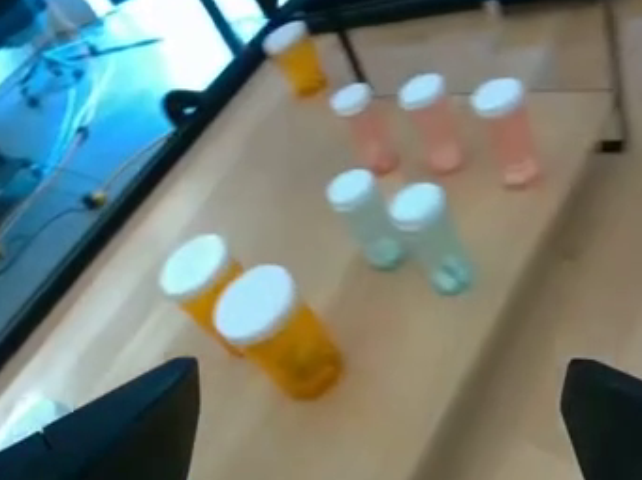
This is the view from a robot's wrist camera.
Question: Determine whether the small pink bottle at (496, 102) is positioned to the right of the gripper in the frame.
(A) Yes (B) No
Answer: A

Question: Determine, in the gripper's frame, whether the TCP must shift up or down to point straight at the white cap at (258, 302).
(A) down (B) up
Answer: A

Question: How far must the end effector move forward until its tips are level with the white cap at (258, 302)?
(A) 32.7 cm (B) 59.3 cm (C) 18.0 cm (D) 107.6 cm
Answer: C

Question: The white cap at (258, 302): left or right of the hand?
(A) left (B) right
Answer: A

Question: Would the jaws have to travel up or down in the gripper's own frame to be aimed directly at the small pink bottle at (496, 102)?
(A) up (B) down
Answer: A

